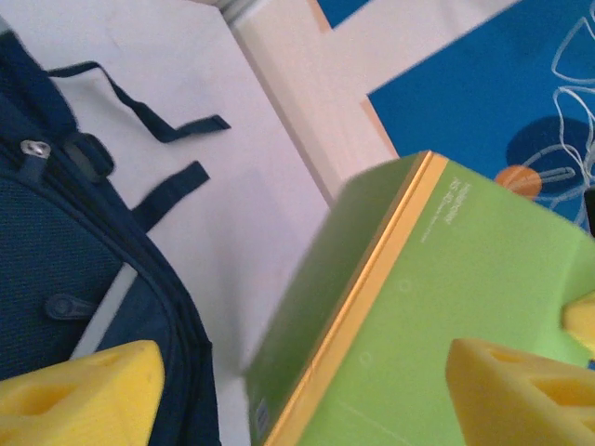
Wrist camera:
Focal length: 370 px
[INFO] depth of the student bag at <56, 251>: 19.4 cm
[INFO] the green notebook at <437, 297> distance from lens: 20.7 cm
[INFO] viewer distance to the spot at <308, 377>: 20.2 cm
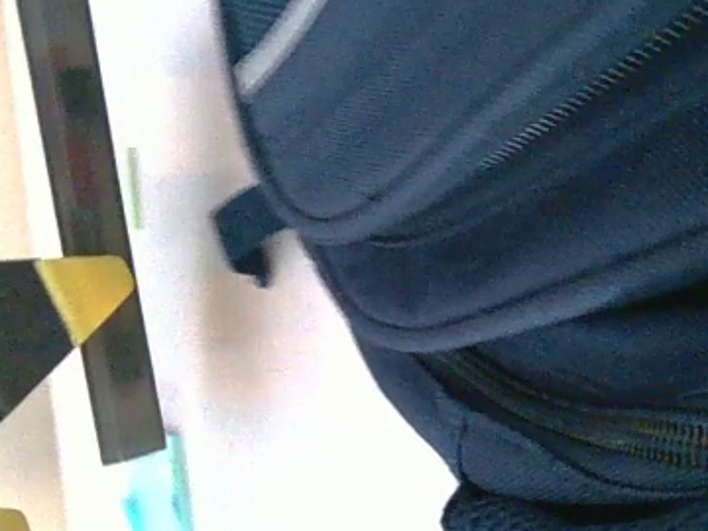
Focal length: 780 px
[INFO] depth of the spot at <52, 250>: 64.8 cm
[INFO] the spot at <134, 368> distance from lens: 34.1 cm
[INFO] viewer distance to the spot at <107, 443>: 33.2 cm
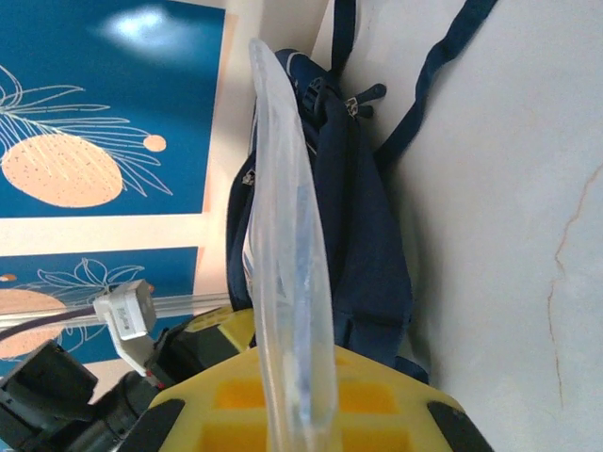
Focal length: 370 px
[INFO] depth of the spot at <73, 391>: 32.0 cm
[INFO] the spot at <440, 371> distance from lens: 30.3 cm
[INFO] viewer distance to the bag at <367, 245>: 29.7 cm
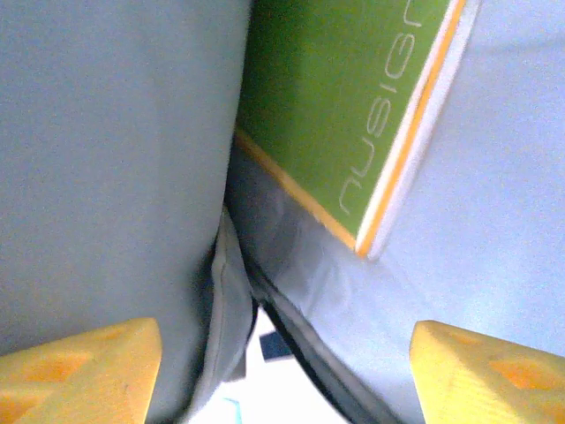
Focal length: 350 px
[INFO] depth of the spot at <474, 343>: 7.6 cm
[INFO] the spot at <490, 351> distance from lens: 7.3 cm
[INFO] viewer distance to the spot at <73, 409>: 5.8 cm
